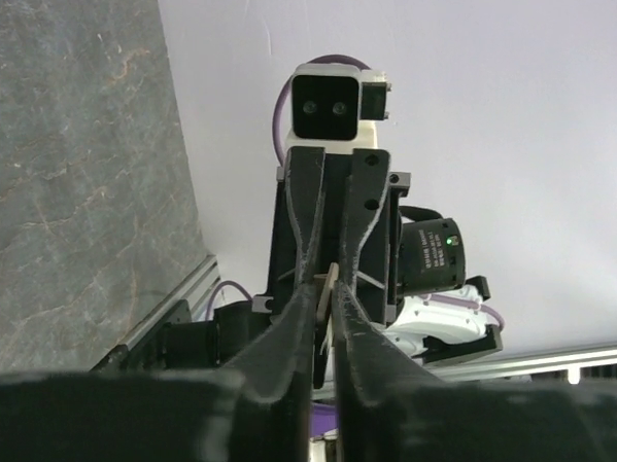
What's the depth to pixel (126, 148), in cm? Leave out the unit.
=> 55
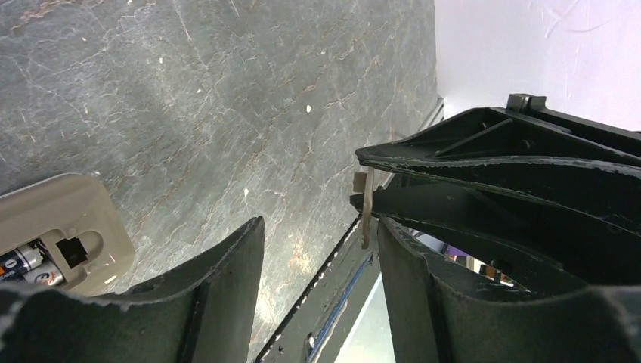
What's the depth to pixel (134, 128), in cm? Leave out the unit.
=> 16
